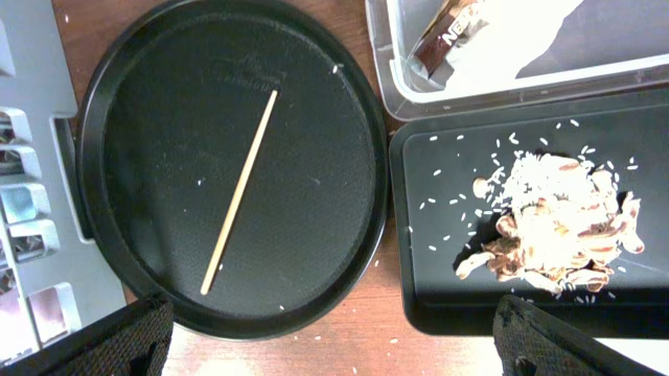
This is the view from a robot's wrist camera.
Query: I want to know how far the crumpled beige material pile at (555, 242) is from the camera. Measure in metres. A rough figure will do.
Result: 0.29m or so.
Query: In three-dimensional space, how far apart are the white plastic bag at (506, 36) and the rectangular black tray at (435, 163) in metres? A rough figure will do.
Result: approx 0.12m
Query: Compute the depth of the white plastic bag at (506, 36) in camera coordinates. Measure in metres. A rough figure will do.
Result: Roughly 0.26m from the viewpoint.
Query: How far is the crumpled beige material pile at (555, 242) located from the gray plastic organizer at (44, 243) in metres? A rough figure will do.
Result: Around 0.50m, point to point.
